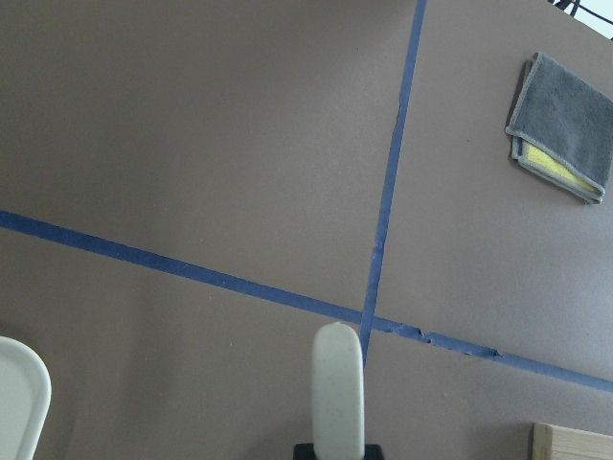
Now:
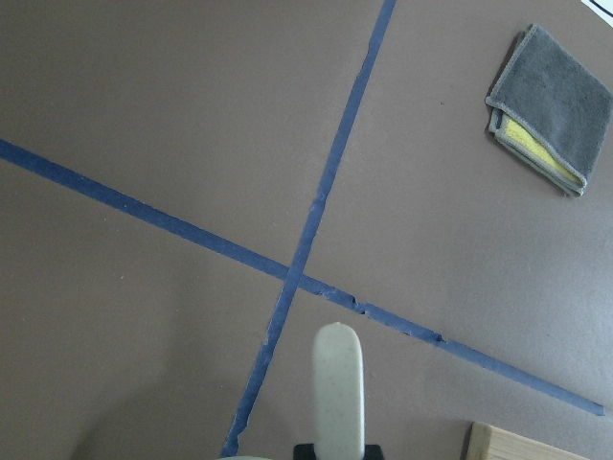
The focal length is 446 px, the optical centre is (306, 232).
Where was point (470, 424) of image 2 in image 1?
[532, 425]
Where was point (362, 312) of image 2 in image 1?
[428, 341]
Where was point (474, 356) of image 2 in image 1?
[527, 364]
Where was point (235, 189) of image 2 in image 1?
[308, 251]
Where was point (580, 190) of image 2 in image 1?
[600, 198]
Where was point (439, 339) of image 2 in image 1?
[495, 354]
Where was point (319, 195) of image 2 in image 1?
[377, 243]
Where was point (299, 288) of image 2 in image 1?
[373, 329]
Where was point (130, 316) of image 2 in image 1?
[242, 376]
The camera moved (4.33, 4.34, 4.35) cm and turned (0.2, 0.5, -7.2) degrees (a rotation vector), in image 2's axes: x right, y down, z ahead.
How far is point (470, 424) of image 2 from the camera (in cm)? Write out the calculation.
Same point in image 1: (532, 425)
Lens distortion: small
Corrected for the turn = (532, 425) rotated by (-0.2, -0.5, 7.2) degrees = (502, 453)
Parallax in x = 502 − 470 = 32 px
Pixels from centre = 502 − 306 = 196 px
Depth = (focal length × move right − pixels from centre × move ahead) ÷ parallax = (446 × 4.33 − 196 × 4.35) ÷ 32 = (1931.18 − 852.6) ÷ 32 = 1078.58 ÷ 32 = 33.7 cm
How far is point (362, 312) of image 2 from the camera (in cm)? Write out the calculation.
Same point in image 1: (428, 341)
Lens distortion: small
Corrected for the turn = (428, 341) rotated by (-0.2, -0.5, 7.2) degrees = (409, 357)
Parallax in x = 409 − 362 = 47 px
Pixels from centre = 409 − 306 = 103 px
Depth = (focal length × move right − pixels from centre × move ahead) ÷ parallax = (446 × 4.33 − 103 × 4.35) ÷ 47 = (1931.18 − 448.05) ÷ 47 = 1483.13 ÷ 47 = 31.6 cm
